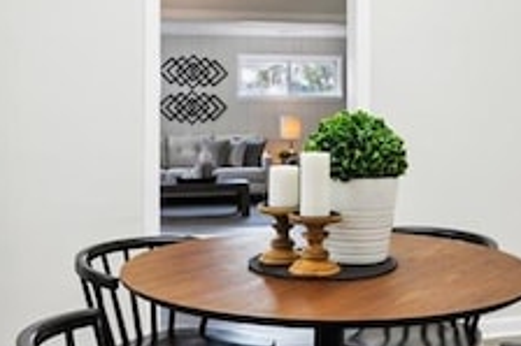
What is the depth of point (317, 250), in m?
1.715
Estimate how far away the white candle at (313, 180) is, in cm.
166.7
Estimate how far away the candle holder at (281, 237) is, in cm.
183.2
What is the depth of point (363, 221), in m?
1.784
